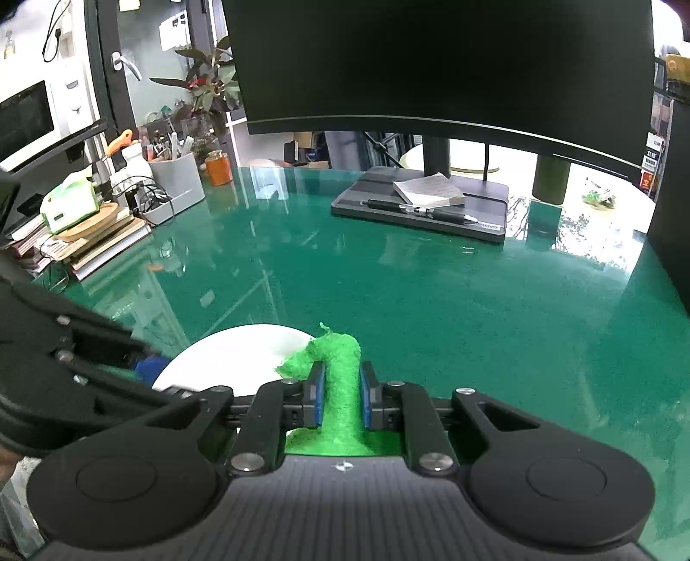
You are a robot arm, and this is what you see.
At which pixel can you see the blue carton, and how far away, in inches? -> No blue carton visible.
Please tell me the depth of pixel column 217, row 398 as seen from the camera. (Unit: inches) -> 3.3 inches.
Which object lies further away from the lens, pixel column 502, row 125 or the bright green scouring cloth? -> Pixel column 502, row 125.
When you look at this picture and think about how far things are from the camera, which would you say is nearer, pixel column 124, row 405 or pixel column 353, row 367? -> Pixel column 124, row 405.
